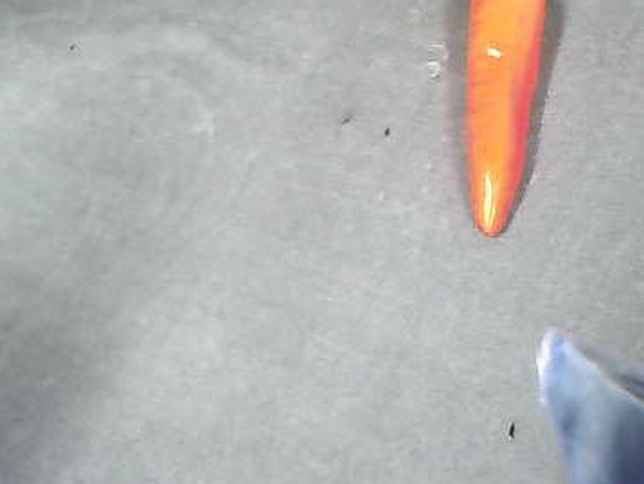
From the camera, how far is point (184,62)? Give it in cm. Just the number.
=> 47.8
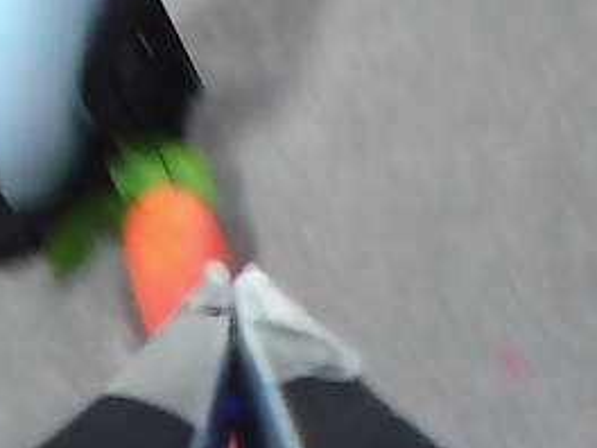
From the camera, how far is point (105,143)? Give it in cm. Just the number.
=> 45.7
